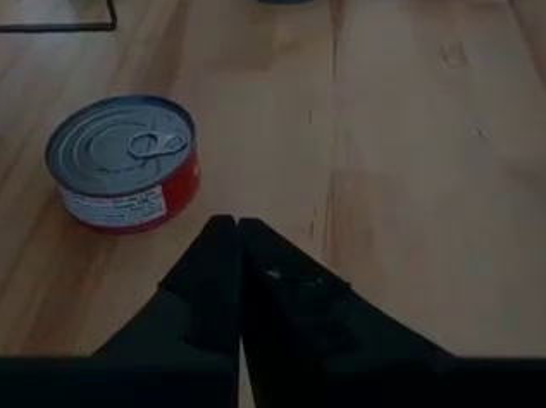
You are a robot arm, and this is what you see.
### How wide must the gripper open to fit around the red-sided tin in mm?
Roughly 79mm.

### Camera-to-red-sided tin range in mm?
Roughly 305mm.

